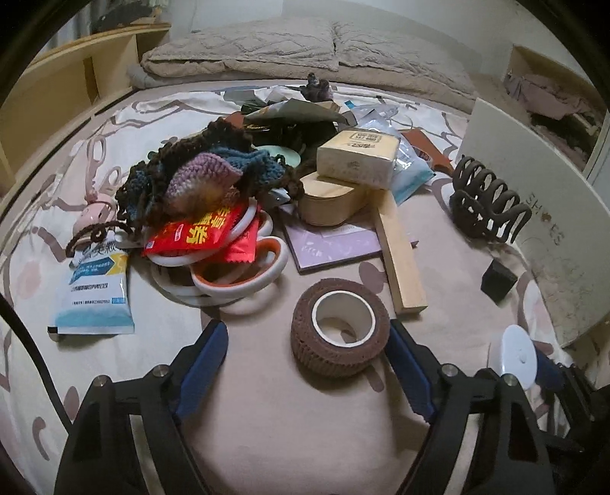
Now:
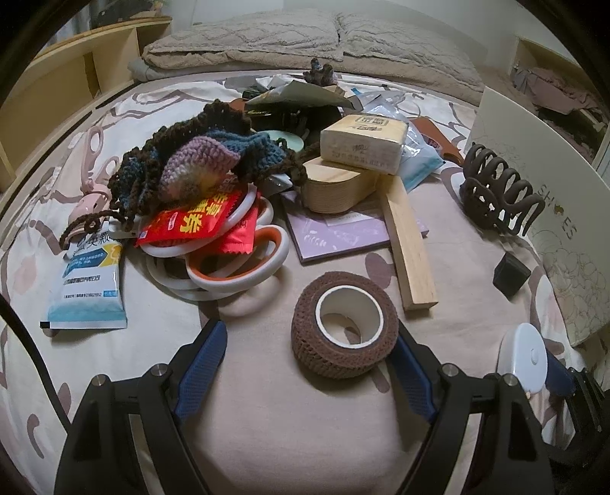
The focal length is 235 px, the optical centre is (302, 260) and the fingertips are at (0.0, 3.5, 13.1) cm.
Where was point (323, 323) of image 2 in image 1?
[319, 325]
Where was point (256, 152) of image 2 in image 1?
[257, 168]
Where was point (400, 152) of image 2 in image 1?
[392, 167]
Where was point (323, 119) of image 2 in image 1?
[319, 134]
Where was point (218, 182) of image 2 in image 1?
[221, 197]
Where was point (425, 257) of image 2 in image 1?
[415, 265]
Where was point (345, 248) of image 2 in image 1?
[340, 258]
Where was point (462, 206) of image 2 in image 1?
[452, 216]
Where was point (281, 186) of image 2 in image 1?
[280, 200]
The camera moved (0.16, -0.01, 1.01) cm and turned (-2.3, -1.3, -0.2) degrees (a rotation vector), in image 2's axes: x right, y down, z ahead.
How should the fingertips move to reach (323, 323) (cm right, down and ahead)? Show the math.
In image 1: (319, 325)
Lens distortion: small
With the camera's turn undone = (319, 325) rotated by (2.3, 1.3, 0.2) degrees = (324, 315)
Parallax in y = 315 − 323 = -8 px, too small to triangulate
Depth ≈ 11.0 cm
Right of the camera ≈ 1.0 cm
Down from the camera ≈ 3.1 cm
Offset = (right, down, depth) − fingertips = (1.0, 3.1, 11.0) − (0.0, 3.5, 13.1) = (1.0, -0.4, -2.1) cm
Between the fingers? yes
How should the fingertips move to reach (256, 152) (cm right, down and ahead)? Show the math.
In image 1: (257, 168)
Lens distortion: small
With the camera's turn undone = (257, 168) rotated by (2.3, 1.3, 0.2) degrees = (262, 157)
Parallax in x = 262 − 256 = 6 px, too small to triangulate
Depth ≈ 11.1 cm
Right of the camera ≈ -2.4 cm
Down from the camera ≈ -5.7 cm
Offset = (right, down, depth) − fingertips = (-2.4, -5.7, 11.1) − (0.0, 3.5, 13.1) = (-2.4, -9.2, -2.0) cm
Between the fingers? no
